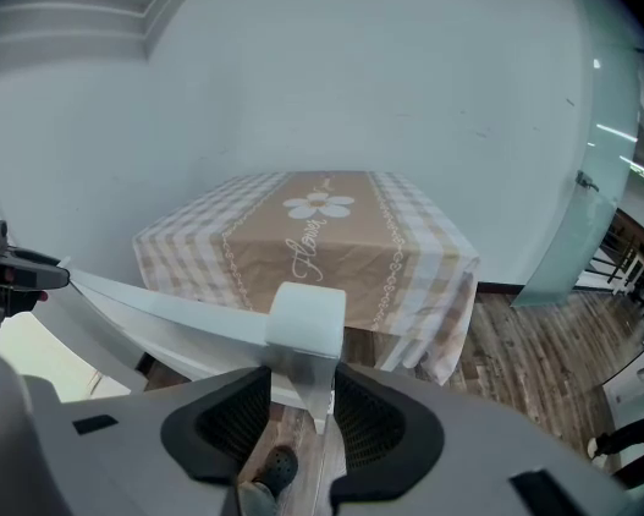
Range to pixel [368, 431] in m? About 0.066 m
distance from camera to the table at [307, 241] in m? (Use "NOT_FOUND" if it's out of view.) About 0.307 m
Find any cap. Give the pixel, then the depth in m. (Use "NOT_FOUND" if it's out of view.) NOT_FOUND
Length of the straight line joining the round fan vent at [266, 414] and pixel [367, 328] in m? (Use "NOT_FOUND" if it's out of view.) NOT_FOUND
